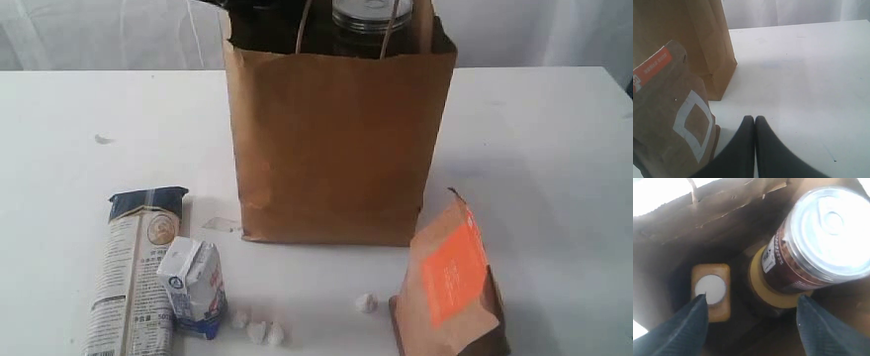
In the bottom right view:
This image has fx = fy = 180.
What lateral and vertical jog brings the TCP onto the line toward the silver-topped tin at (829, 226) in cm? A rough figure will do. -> Right by 6 cm / up by 5 cm.
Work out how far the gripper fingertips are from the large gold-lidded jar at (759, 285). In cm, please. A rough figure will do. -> 11 cm.
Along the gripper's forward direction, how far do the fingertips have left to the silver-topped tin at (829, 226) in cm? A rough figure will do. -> 3 cm.
